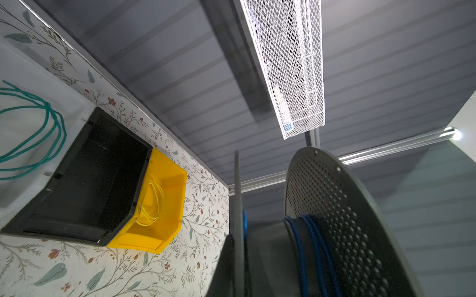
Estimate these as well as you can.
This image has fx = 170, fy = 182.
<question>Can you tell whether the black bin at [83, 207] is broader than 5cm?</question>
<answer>yes</answer>
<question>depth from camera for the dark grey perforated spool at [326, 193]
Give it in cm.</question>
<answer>11cm</answer>
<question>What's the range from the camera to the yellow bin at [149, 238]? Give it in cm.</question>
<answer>34cm</answer>
